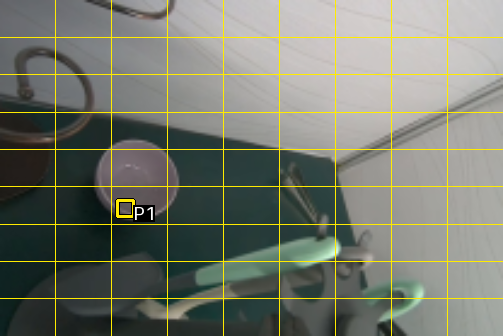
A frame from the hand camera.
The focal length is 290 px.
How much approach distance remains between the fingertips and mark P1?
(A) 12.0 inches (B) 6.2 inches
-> (A) 12.0 inches
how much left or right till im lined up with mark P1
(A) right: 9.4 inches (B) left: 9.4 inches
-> (B) left: 9.4 inches
